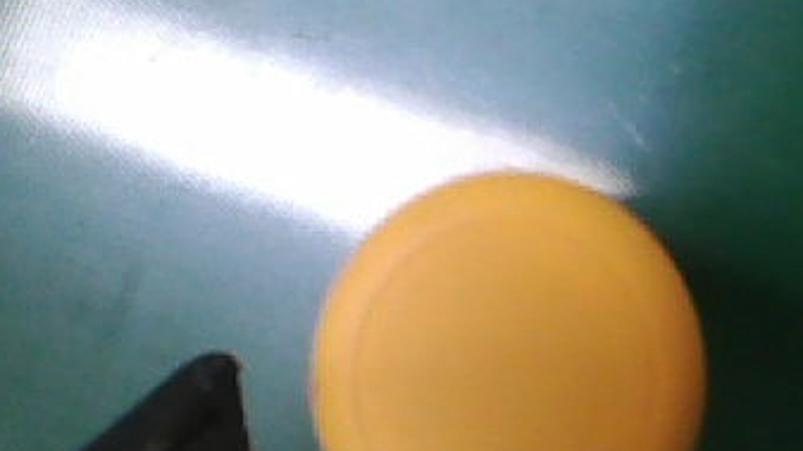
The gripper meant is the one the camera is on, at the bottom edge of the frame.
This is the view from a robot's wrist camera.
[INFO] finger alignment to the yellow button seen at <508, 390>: left 0.9 centimetres; up 0.3 centimetres
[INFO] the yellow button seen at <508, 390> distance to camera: 11.8 centimetres
